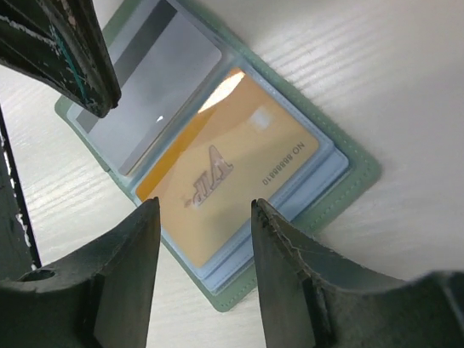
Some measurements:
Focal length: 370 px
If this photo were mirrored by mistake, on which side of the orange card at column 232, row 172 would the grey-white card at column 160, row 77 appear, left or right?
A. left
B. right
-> B
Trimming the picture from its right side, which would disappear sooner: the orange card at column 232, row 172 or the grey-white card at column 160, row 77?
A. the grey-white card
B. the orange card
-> B
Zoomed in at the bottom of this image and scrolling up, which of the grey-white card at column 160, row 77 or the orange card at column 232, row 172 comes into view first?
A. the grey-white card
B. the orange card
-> B
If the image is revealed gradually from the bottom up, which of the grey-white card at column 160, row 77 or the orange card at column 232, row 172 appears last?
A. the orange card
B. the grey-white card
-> B
